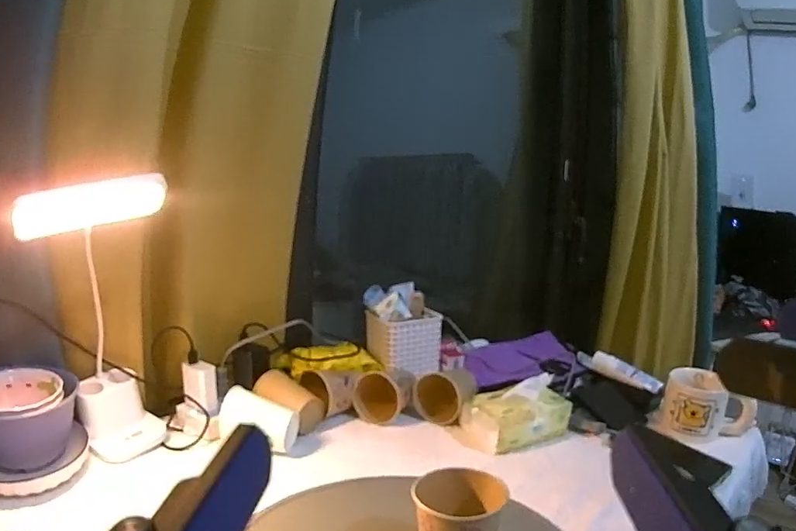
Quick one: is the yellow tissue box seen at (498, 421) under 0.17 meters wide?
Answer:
yes
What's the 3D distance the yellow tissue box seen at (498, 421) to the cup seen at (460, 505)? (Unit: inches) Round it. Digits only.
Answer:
8
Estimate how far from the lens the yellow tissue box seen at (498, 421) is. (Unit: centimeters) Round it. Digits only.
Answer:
58
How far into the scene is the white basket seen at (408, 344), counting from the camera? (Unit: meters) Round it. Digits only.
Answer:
0.76
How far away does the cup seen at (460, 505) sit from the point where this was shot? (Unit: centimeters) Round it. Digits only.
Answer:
38
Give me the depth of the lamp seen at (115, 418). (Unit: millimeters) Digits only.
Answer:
482
